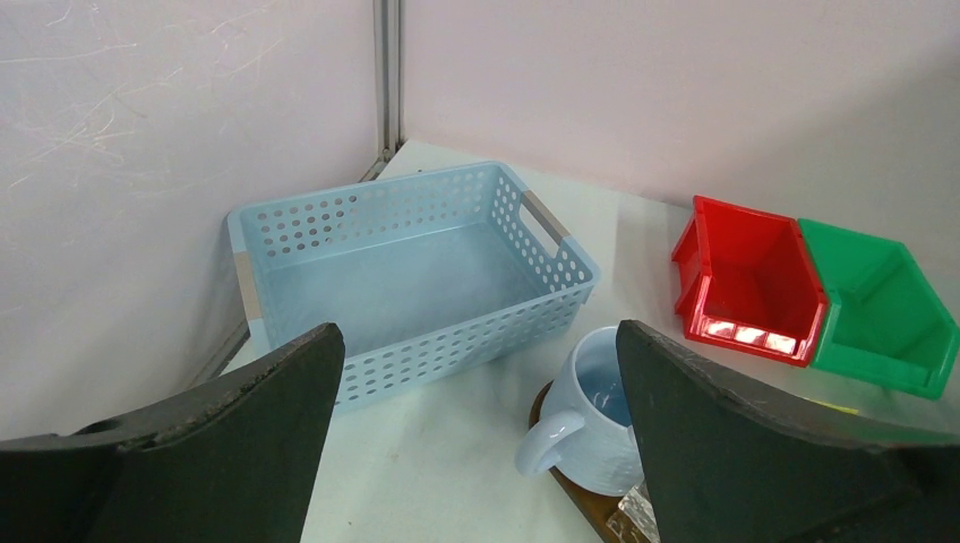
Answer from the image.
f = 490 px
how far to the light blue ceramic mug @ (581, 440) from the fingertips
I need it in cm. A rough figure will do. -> 22
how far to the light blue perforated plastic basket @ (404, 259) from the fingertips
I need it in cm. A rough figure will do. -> 41
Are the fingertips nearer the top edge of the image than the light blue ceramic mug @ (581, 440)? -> yes
